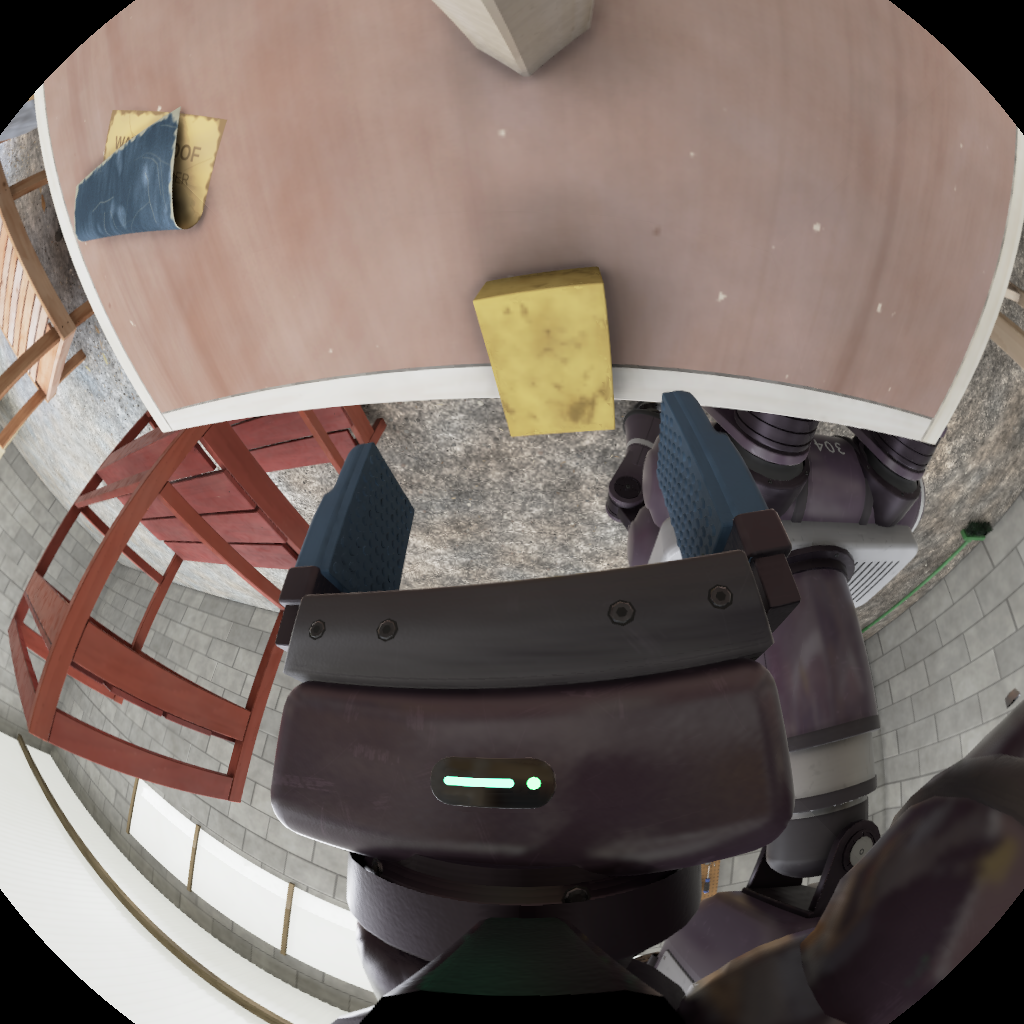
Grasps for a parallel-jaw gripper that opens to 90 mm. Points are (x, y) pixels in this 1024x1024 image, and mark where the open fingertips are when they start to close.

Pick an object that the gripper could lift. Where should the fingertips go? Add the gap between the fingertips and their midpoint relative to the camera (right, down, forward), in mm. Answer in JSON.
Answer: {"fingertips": [[477, 355], [632, 340]], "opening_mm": 73, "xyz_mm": [19, -76, 163]}

